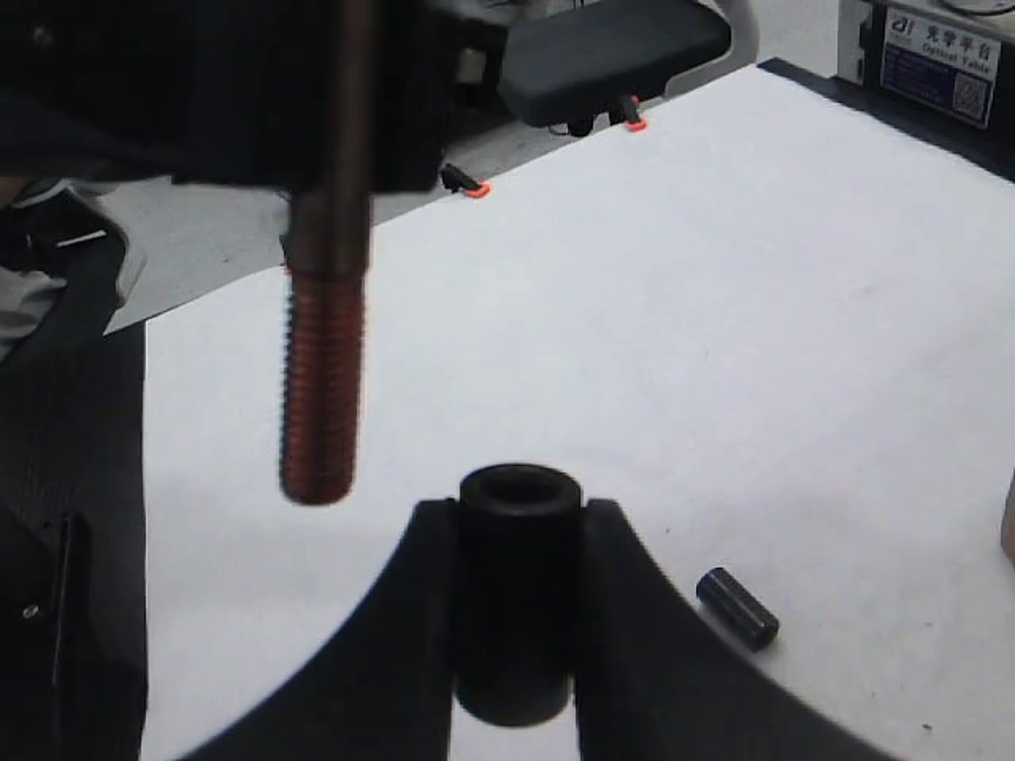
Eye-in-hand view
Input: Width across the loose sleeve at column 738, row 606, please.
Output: ~18mm
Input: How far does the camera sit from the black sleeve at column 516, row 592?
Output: ~104mm
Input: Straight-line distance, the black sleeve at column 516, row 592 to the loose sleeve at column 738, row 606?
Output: ~262mm
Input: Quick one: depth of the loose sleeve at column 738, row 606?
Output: ~335mm
